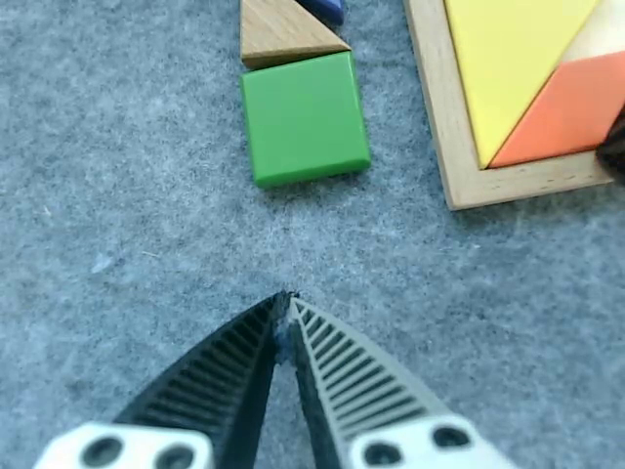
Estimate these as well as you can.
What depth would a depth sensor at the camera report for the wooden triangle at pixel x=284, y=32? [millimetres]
132 mm
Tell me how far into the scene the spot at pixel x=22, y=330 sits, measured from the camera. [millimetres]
143 mm
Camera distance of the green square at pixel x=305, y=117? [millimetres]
129 mm
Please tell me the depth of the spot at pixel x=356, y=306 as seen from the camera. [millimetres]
130 mm
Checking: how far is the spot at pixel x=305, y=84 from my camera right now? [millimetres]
130 mm
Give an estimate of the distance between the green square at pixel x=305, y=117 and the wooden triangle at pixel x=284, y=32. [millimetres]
27 mm
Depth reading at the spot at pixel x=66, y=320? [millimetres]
142 mm
